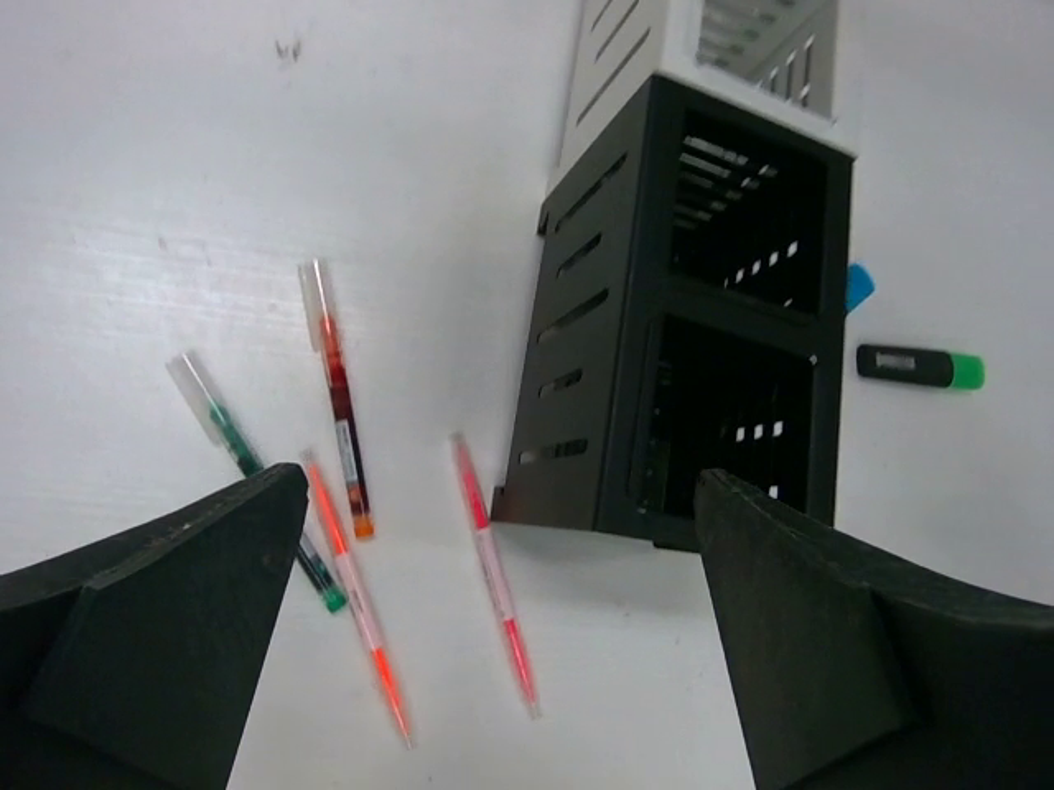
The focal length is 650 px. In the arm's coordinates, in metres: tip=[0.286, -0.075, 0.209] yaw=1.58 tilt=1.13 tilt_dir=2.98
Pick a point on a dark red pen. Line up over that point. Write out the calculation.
Dark red pen: pixel (338, 412)
Going straight down, the gripper lands at: (379, 513)
Offset right in the image ≈ -0.024 m
Offset up in the image ≈ 0.049 m
Image right, in the arm's axes = (cos(yaw), sin(yaw)) = (cos(1.58), sin(1.58)) = (-0.009, 1.000)
Image up, in the arm's axes = (-sin(yaw), cos(yaw)) = (-1.000, -0.009)
Move = offset right × image right + offset up × image up = -0.024 × (-0.009, 1.000) + 0.049 × (-1.000, -0.009) = (-0.049, -0.024) m
Target = tip + move = (0.286, -0.075) + (-0.049, -0.024) = (0.237, -0.099) m
Distance to move = √((-0.049)² + (-0.024)²) = 0.055 m
Lined up already (within 0.02 m)? 0.055 ≥ 0.02, so no
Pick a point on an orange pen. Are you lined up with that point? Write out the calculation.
Orange pen: pixel (356, 601)
Going straight down, the gripper lands at: (379, 513)
Offset right in the image ≈ -0.009 m
Offset up in the image ≈ -0.042 m
Image right, in the arm's axes = (cos(yaw), sin(yaw)) = (cos(1.58), sin(1.58)) = (-0.009, 1.000)
Image up, in the arm's axes = (-sin(yaw), cos(yaw)) = (-1.000, -0.009)
Move = offset right × image right + offset up × image up = -0.009 × (-0.009, 1.000) + (-0.042) × (-1.000, -0.009) = (0.042, -0.009) m
Target = tip + move = (0.286, -0.075) + (0.042, -0.009) = (0.328, -0.084) m
Distance to move = √(0.042² + (-0.009)²) = 0.043 m
Lined up (within 0.02 m)? 0.043 ≥ 0.02, so no
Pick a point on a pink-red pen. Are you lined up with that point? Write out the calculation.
Pink-red pen: pixel (494, 576)
Going straight down, the gripper lands at: (379, 513)
Offset right in the image ≈ 0.060 m
Offset up in the image ≈ -0.032 m
Image right, in the arm's axes = (cos(yaw), sin(yaw)) = (cos(1.58), sin(1.58)) = (-0.009, 1.000)
Image up, in the arm's axes = (-sin(yaw), cos(yaw)) = (-1.000, -0.009)
Move = offset right × image right + offset up × image up = 0.060 × (-0.009, 1.000) + (-0.032) × (-1.000, -0.009) = (0.031, 0.060) m
Target = tip + move = (0.286, -0.075) + (0.031, 0.060) = (0.317, -0.015) m
Distance to move = √(0.031² + 0.060²) = 0.068 m
Lined up (within 0.02 m)? 0.068 ≥ 0.02, so no
